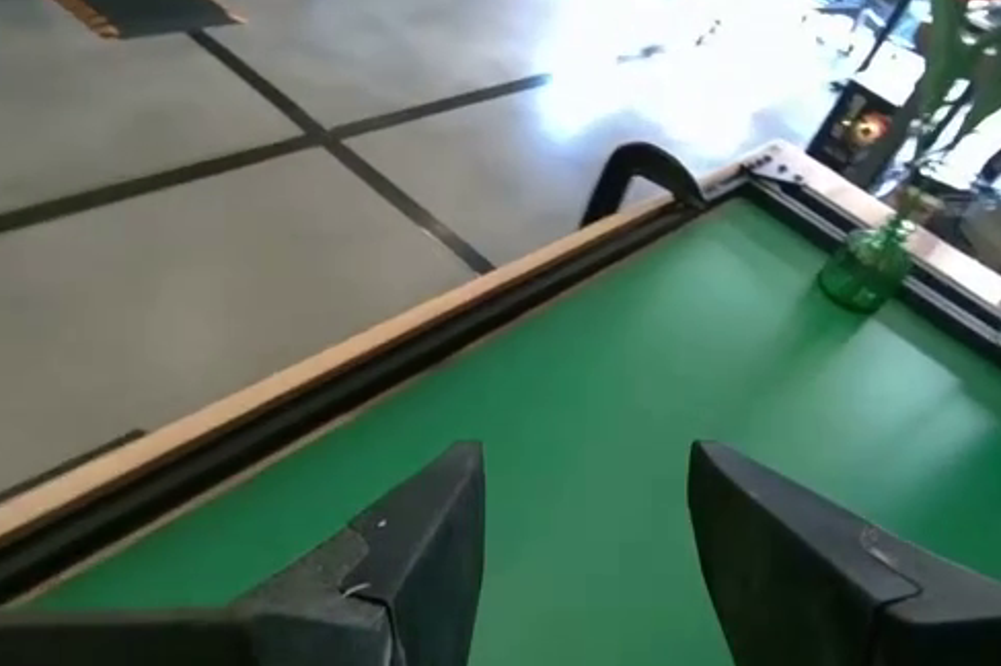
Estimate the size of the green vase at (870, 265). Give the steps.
True span ≈ 7.6 cm
Opposite edges: (839, 302), (899, 232)
Apparent span = √((899 − 839)² + (302 − 232)²) = 92 px
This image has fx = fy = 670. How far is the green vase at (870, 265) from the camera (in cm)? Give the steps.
Distance from the camera = focal length × true span / apparent span = 670 × 7.6 / 92 = 55.3 cm
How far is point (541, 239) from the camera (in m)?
2.02
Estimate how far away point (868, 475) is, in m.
0.46
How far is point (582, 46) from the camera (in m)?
3.16
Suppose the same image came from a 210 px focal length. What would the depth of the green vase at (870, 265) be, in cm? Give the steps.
Distance from the camera = focal length × true span / apparent span = 210 × 7.6 / 92 = 17.3 cm
